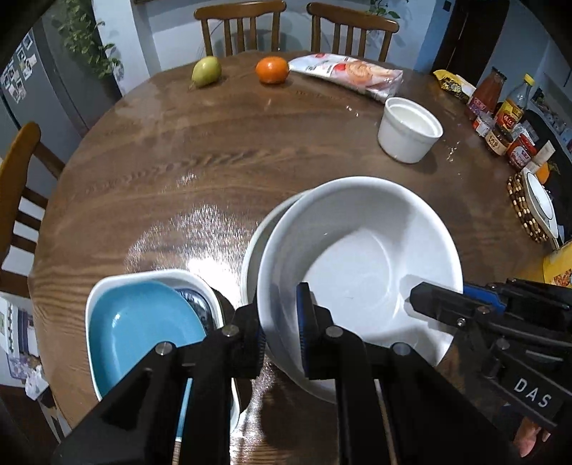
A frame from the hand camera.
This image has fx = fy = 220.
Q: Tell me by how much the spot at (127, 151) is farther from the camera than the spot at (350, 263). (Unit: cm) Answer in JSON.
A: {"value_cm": 11.4}
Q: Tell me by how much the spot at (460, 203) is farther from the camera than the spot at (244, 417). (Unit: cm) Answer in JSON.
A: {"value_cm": 10.3}
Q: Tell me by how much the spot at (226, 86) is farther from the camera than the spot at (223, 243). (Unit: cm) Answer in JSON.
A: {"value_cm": 12.8}
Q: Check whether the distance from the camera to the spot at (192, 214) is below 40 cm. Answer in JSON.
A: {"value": true}
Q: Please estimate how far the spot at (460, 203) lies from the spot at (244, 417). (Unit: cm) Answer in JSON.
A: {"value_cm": 35.2}
